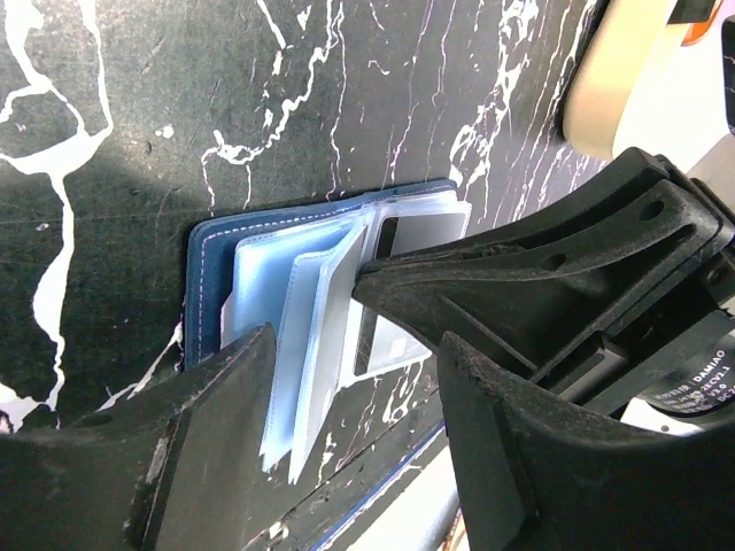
Estimate the distance from the camera to the point at (484, 258). Measure in centimetres. Answer in JSON. Answer: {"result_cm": 16.5}
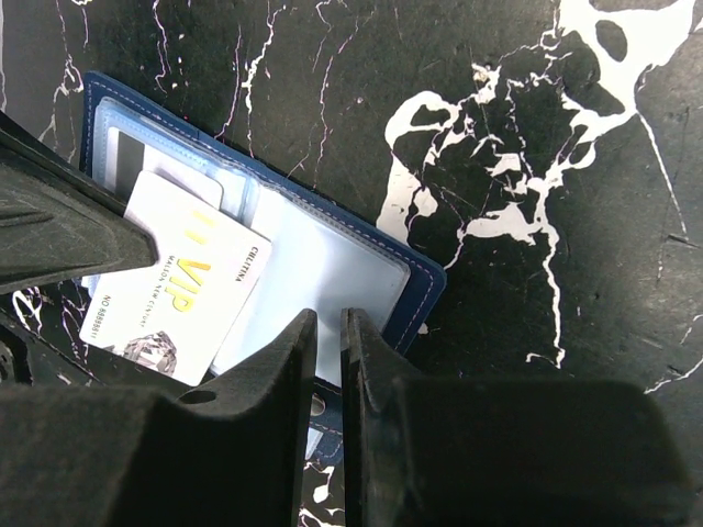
Estimate the distance from the camera to the point at (74, 91). Measure in centimetres. Answer in JSON. Answer: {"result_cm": 17.8}
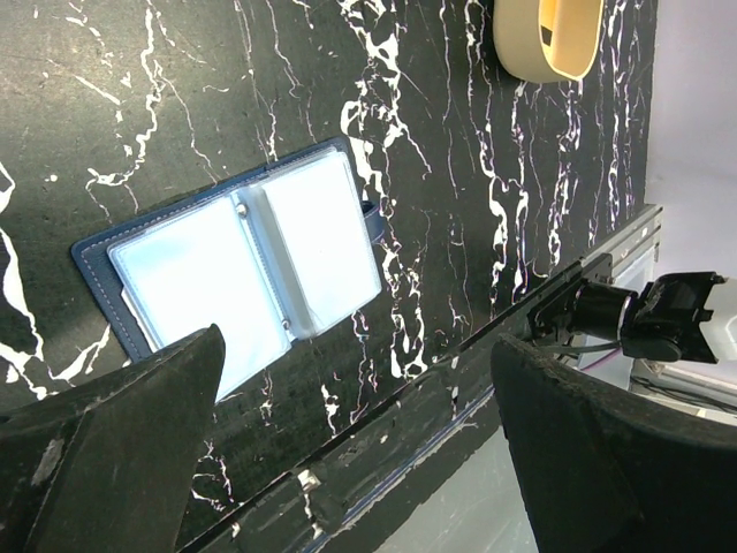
Estimate the distance from the camera to the point at (182, 451). Measure in centimetres. Answer in JSON. Answer: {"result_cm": 11.6}
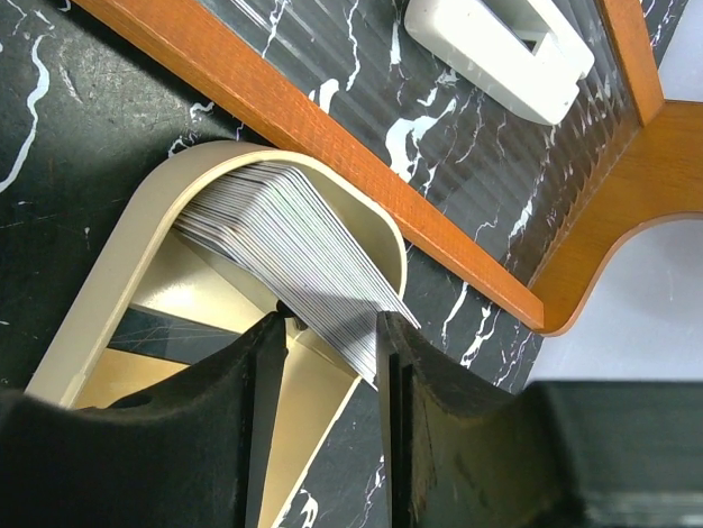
Estimate the distance from the camera to the point at (430, 445). Measure in centimetres. Answer in JSON. Answer: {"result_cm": 6.7}
